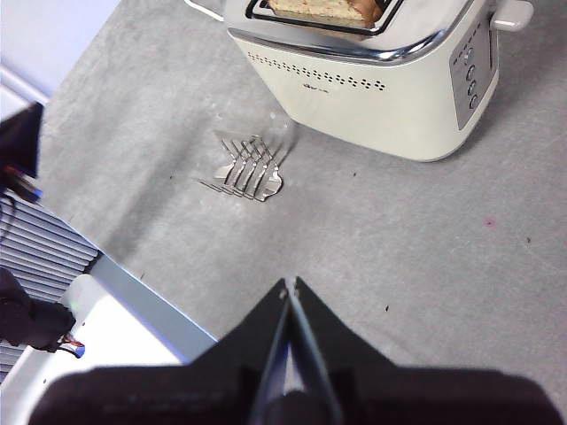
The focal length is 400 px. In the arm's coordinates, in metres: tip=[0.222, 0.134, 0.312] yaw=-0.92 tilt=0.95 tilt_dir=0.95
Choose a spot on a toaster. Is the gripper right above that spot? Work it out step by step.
Toaster: at (372, 74)
Going straight down, the gripper lands at: (411, 395)
Offset right in the image ≈ 0.020 m (measured in the arm's xy plane; from this camera angle, the point appears left of the landing spot)
Offset up in the image ≈ 0.222 m
Image right, in the arm's axes = (cos(yaw), sin(yaw)) = (cos(-0.92), sin(-0.92)) = (0.606, -0.796)
Image up, in the arm's axes = (-sin(yaw), cos(yaw)) = (0.796, 0.606)
Move = offset right · image right + offset up · image up = 0.020 · (0.606, -0.796) + 0.222 · (0.796, 0.606) = (0.189, 0.119) m
Target = tip + move = (0.222, 0.134) + (0.189, 0.119) = (0.411, 0.253) m
Length of the move = √(0.189² + 0.119²) = 0.223 m
Lined up (within 0.02 m)? 0.223 ≥ 0.02, so no
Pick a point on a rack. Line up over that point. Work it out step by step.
Rack: at (246, 167)
Going straight down, the gripper lands at: (411, 395)
Offset right in the image ≈ -0.181 m
Offset up in the image ≈ 0.289 m
Image right, in the arm's axes = (cos(yaw), sin(yaw)) = (cos(-0.92), sin(-0.92)) = (0.606, -0.796)
Image up, in the arm's axes = (-sin(yaw), cos(yaw)) = (0.796, 0.606)
Move = offset right · image right + offset up · image up = -0.181 · (0.606, -0.796) + 0.289 · (0.796, 0.606) = (0.120, 0.319) m
Target = tip + move = (0.222, 0.134) + (0.120, 0.319) = (0.342, 0.453) m
Length of the move = √(0.120² + 0.319²) = 0.341 m
Lined up before moving (within 0.02 m)? 0.341 ≥ 0.02, so no
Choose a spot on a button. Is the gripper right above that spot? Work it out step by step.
Button: at (513, 14)
Going straight down, the gripper lands at: (411, 395)
Offset right in the image ≈ 0.133 m
Offset up in the image ≈ 0.262 m
Image right, in the arm's axes = (cos(yaw), sin(yaw)) = (cos(-0.92), sin(-0.92)) = (0.606, -0.796)
Image up, in the arm's axes = (-sin(yaw), cos(yaw)) = (0.796, 0.606)
Move = offset right · image right + offset up · image up = 0.133 · (0.606, -0.796) + 0.262 · (0.796, 0.606) = (0.289, 0.053) m
Target = tip + move = (0.222, 0.134) + (0.289, 0.053) = (0.511, 0.187) m
Length of the move = √(0.289² + 0.053²) = 0.294 m
Lined up (within 0.02 m)? 0.294 ≥ 0.02, so no
